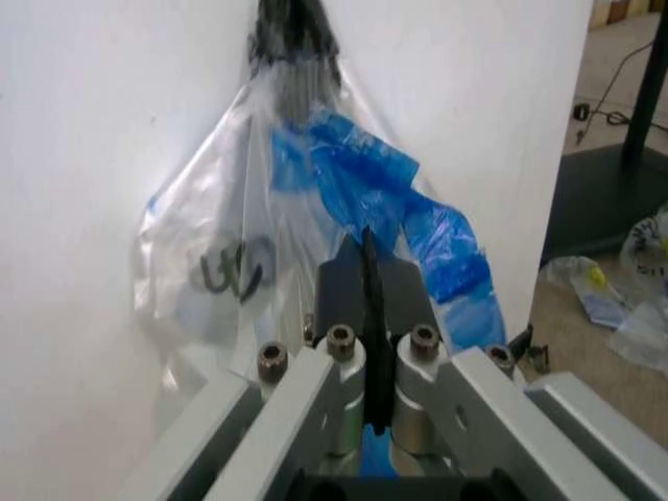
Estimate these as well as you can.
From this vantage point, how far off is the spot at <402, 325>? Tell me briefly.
Depth: 9.6cm.
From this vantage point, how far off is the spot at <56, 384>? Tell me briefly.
Depth: 29.8cm.
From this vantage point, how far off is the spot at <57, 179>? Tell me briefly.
Depth: 25.4cm.
